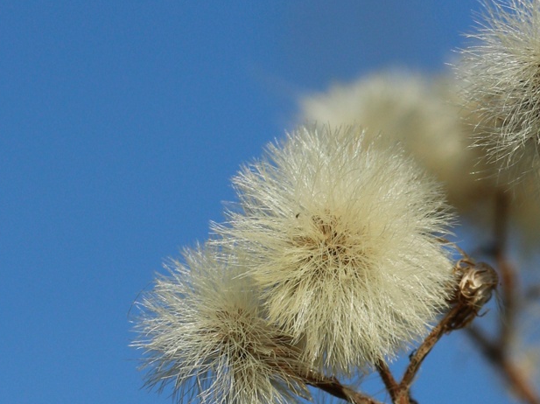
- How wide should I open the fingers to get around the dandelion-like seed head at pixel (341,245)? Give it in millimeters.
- Probably around 18 millimeters.
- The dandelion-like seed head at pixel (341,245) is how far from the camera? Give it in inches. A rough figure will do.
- 5 inches, roughly.
